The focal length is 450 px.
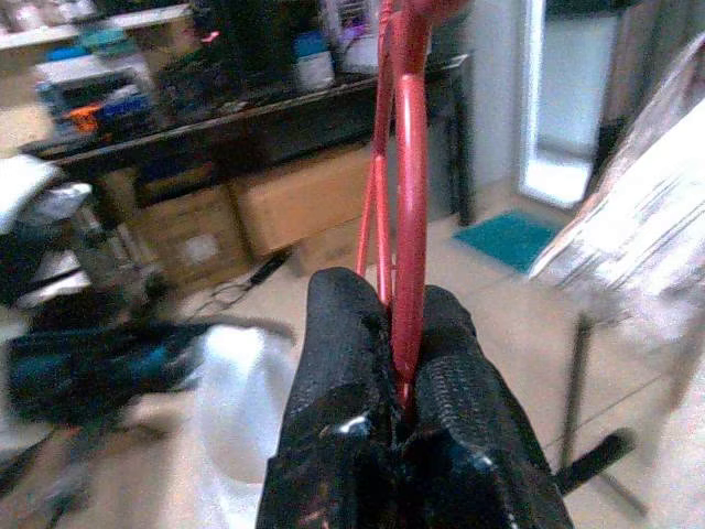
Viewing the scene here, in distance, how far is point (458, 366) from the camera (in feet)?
0.21

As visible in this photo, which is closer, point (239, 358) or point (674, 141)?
point (239, 358)

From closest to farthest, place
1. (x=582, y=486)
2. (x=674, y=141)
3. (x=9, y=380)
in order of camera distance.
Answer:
(x=9, y=380)
(x=674, y=141)
(x=582, y=486)

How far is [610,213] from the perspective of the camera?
43.0cm

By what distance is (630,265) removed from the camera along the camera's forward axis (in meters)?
0.43

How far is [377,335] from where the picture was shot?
6.8cm

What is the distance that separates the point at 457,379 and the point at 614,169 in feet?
1.52

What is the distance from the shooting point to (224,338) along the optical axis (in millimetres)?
181

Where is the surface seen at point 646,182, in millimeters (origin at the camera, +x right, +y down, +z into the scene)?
(269, -74, 400)

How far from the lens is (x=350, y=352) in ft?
0.21

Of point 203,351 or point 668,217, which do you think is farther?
point 668,217

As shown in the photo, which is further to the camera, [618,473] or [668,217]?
[618,473]

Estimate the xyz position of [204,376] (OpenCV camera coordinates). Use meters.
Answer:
(-0.059, 0.045, 0.175)

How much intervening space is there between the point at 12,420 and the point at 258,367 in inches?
3.74

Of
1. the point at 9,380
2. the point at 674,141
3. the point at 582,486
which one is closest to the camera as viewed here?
the point at 9,380

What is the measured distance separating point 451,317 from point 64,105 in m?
1.47

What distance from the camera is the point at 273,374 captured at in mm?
184

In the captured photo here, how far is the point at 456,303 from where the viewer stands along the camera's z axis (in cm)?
8.3

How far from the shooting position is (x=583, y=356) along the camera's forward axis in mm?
712

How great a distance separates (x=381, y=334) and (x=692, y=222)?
424 mm

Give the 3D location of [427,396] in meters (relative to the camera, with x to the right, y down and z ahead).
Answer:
(0.010, 0.018, 0.060)

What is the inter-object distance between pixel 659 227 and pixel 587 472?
641 millimetres

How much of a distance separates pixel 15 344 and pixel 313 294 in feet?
0.52
